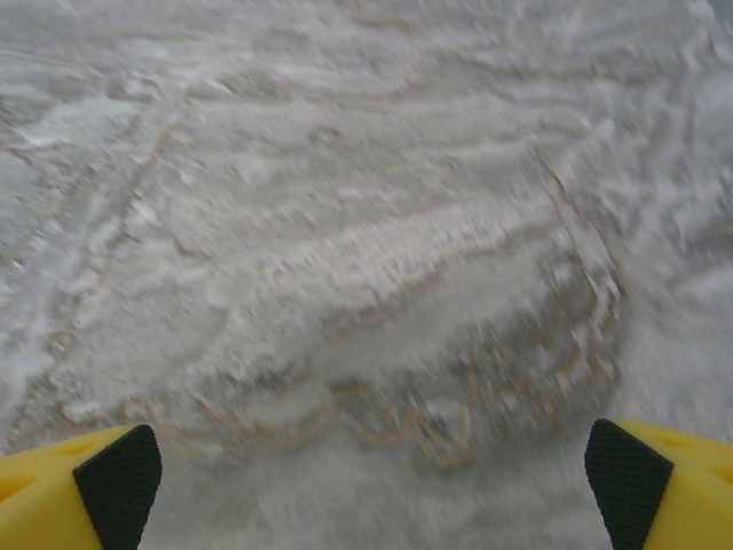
Distance of the spot at pixel <466, 532> from the lens, in cm? Use a full sentence.
=> Measured from the camera, the spot at pixel <466, 532> is 13.2 cm away.
Is it the spot at pixel <679, 40> or the spot at pixel <79, 206> that's farther from the camera? Use a full sentence.
=> Comparing the spot at pixel <79, 206> and the spot at pixel <679, 40>, the more distant object is the spot at pixel <679, 40>.
Find the distance between the spot at pixel <252, 380> and the camera. [cm] Use a full sentence.
=> The camera is separated from the spot at pixel <252, 380> by 15.4 cm.
